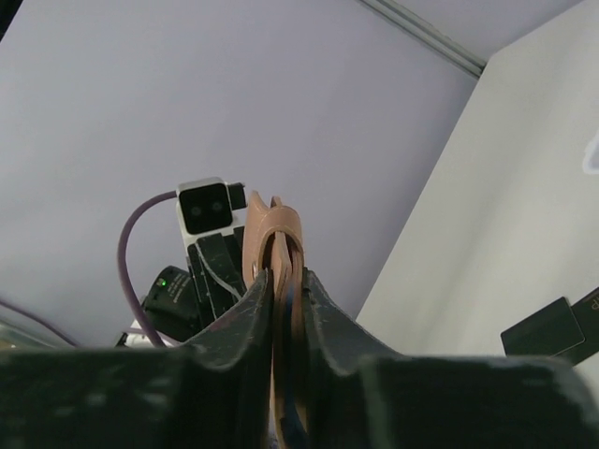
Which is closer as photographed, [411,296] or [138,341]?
[138,341]

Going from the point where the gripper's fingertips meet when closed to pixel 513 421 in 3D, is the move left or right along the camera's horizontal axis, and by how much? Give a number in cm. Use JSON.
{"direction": "right", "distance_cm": 2.1}

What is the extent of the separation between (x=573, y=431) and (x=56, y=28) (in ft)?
3.27

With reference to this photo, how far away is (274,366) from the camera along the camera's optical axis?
0.11 m

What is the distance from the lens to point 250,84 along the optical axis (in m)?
0.82

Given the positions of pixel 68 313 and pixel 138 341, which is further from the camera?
pixel 68 313

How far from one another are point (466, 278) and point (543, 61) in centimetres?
40.4

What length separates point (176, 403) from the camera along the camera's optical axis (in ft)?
0.11

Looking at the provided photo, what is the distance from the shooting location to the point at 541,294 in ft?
1.31

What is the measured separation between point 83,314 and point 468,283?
0.77 meters

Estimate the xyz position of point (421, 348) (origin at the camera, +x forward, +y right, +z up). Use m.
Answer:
(0.546, 0.183, -0.181)

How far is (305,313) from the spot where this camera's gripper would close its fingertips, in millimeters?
50

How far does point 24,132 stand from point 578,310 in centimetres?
97.8

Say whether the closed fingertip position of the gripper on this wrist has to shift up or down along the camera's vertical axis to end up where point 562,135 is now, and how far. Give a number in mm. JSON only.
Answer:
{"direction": "up", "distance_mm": 145}

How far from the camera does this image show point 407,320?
2.025 feet

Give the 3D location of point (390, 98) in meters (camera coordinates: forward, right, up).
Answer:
(0.870, 0.218, 0.307)

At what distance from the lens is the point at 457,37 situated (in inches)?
32.77

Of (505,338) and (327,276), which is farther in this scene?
(327,276)

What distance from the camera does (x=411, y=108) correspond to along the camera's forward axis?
2.882 feet

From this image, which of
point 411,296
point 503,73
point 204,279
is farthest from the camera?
point 503,73

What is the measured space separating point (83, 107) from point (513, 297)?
2.820 ft

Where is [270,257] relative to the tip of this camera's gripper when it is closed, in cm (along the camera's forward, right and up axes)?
(-0.4, -0.8, 0.8)

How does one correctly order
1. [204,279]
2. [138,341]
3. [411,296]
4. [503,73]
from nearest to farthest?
[204,279] < [138,341] < [411,296] < [503,73]

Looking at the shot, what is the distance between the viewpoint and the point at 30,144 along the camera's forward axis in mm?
760

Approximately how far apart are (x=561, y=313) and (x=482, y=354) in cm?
10.4

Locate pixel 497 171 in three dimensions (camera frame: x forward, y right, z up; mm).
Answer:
(586, 319, 90)

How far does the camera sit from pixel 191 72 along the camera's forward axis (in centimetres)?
80.0
